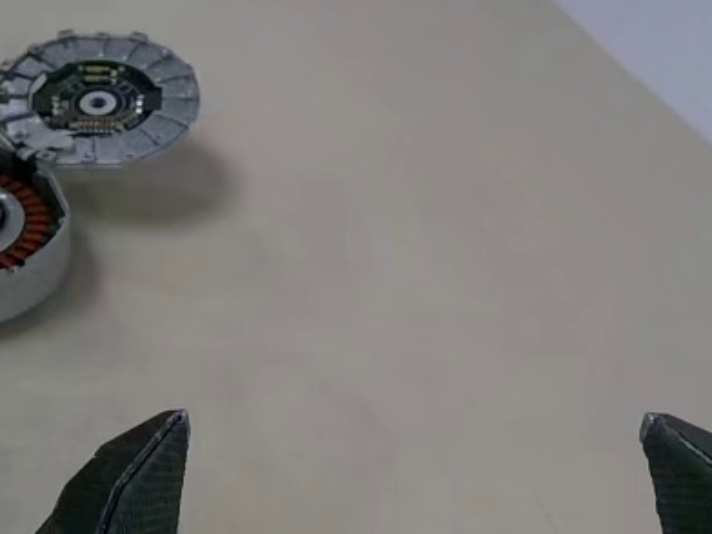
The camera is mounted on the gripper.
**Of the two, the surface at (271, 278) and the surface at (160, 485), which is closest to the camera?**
surface at (160, 485)

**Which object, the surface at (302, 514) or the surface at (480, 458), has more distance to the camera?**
surface at (480, 458)

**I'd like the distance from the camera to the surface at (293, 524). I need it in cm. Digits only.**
21.1

